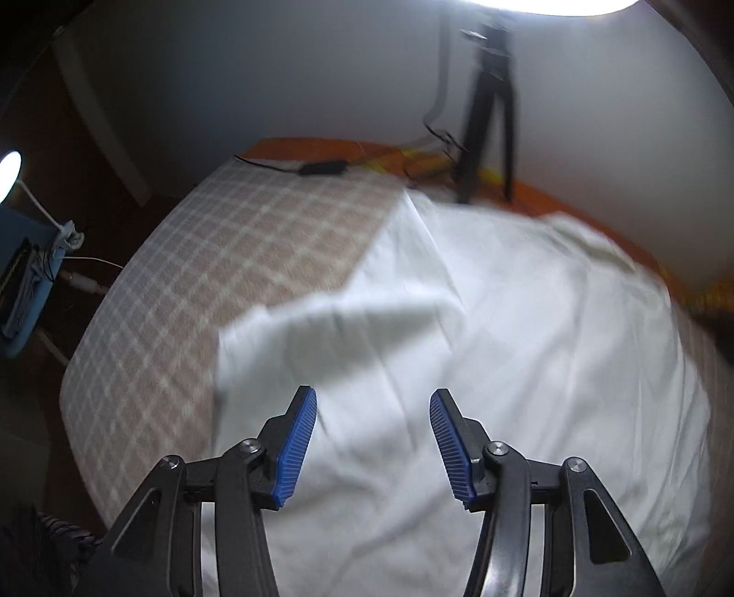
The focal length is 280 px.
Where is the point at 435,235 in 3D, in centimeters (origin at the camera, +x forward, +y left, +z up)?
(24.3, -5.8, 7.5)

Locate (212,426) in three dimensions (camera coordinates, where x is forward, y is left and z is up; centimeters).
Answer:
(19.2, 12.9, -8.8)

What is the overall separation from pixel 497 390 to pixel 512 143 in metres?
0.247

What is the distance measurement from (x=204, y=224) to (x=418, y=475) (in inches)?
15.05

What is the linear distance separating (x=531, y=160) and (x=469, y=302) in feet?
0.763

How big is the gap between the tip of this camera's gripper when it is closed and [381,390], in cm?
5.9

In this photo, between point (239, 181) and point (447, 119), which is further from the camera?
point (239, 181)

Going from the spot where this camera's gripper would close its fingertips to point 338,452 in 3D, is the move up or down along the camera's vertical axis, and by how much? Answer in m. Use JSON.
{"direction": "down", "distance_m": 0.051}

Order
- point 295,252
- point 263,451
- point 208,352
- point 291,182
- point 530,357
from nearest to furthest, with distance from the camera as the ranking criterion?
point 263,451
point 530,357
point 208,352
point 295,252
point 291,182

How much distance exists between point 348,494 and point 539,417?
13.8cm

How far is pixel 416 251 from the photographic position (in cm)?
23.8

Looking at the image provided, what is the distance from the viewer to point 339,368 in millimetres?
195

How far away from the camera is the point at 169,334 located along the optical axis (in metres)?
0.242

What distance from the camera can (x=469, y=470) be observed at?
0.067 metres

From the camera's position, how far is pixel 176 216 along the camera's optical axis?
35.6 cm

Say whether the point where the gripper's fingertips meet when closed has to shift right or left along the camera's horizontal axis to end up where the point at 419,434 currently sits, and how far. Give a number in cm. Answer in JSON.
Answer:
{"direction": "right", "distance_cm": 3.0}

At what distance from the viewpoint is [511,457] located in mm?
68

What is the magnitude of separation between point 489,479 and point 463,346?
0.135m

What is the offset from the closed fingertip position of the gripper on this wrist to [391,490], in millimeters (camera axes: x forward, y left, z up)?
(27, -12, -72)

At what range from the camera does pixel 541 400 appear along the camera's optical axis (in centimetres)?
16.5

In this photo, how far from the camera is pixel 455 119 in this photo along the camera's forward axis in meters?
0.278

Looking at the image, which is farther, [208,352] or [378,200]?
[378,200]

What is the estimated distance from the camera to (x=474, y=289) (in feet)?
0.699

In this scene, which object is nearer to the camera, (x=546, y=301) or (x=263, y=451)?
(x=263, y=451)

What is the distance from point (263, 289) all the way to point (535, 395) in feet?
0.799

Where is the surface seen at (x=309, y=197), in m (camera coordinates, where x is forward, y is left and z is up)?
(0.310, 0.073, 0.145)

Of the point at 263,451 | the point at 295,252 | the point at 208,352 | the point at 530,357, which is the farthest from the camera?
the point at 295,252
